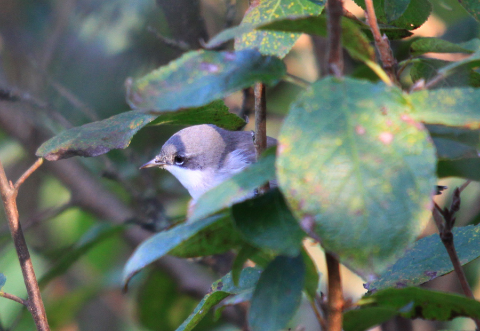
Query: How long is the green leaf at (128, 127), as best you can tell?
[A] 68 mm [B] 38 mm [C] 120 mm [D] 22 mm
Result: A
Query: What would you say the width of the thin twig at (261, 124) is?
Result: 4 mm
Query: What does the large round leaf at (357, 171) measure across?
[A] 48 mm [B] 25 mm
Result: A
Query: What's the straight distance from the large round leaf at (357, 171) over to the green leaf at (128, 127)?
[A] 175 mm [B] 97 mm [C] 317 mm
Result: B
